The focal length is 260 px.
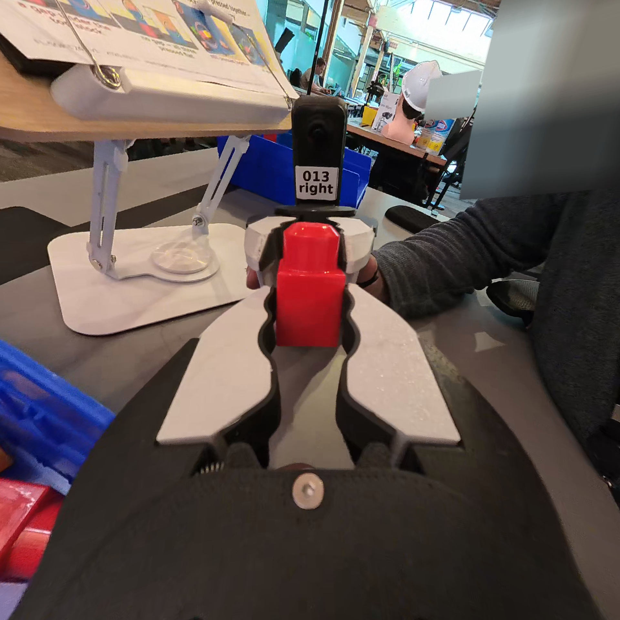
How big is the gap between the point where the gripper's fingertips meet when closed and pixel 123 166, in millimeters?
156

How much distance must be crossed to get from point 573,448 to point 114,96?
1.504 ft

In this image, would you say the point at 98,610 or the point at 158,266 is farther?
the point at 158,266

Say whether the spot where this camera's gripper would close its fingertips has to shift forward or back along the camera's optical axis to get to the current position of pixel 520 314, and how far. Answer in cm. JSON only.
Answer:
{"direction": "forward", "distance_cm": 24.5}

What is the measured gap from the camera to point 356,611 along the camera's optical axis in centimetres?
3.7

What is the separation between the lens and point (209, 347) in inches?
3.45

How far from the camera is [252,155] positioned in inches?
18.94

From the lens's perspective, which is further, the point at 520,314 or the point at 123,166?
the point at 520,314

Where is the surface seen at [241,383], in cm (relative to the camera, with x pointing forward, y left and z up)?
(7.5, 2.0, -2.1)

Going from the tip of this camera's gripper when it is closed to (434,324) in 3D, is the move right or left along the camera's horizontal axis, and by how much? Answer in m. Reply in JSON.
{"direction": "right", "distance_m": 0.172}

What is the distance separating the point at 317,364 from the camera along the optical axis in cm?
25.7

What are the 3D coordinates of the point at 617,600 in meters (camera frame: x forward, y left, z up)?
(0.176, -0.208, -0.197)

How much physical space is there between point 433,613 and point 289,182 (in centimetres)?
54.1

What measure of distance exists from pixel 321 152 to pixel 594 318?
31.9 cm

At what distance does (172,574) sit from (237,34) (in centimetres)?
36.7

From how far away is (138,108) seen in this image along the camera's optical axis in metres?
0.143

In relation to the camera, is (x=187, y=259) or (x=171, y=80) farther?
(x=187, y=259)

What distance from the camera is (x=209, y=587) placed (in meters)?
0.038

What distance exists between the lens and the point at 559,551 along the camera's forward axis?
0.045 m

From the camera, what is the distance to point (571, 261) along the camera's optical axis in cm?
29.9

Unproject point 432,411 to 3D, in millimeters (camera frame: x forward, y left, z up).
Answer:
(68, -32, -26)

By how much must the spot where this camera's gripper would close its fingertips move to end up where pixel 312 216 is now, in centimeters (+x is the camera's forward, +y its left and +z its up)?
(7.2, -0.2, 6.7)

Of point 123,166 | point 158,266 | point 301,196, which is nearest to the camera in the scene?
point 123,166

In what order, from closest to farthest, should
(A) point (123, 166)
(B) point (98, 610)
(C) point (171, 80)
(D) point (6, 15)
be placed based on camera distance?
(B) point (98, 610)
(D) point (6, 15)
(C) point (171, 80)
(A) point (123, 166)

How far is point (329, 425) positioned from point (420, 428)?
16.5cm

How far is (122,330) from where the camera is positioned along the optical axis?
225mm

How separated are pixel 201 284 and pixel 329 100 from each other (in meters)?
0.211
